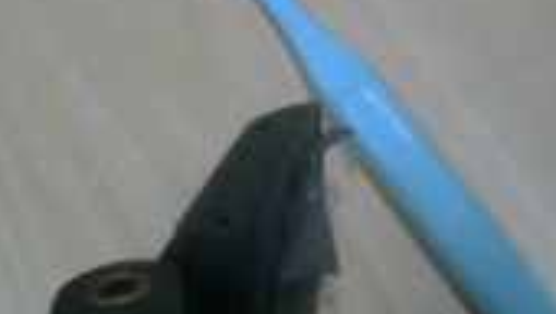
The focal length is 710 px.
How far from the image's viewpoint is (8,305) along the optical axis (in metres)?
0.156

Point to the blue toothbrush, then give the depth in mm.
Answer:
[387, 129], 157 mm

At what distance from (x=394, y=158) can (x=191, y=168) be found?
4.4 cm

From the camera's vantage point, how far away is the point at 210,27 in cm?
17.7

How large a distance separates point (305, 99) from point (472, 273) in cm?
5.5

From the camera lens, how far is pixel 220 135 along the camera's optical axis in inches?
6.49

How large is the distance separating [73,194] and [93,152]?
0.010 meters

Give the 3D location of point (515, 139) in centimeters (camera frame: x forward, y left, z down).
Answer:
(15.3, -5.3, -0.4)

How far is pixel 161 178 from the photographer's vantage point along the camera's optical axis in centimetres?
16.3

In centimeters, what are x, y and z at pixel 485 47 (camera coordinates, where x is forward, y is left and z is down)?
(16.3, -4.9, -2.6)

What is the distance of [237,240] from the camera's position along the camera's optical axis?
7.1 centimetres

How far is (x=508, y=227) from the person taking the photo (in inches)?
5.71

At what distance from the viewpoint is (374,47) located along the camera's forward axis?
168mm

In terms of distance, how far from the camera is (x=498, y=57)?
0.531 ft

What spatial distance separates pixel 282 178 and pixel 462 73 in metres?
0.093
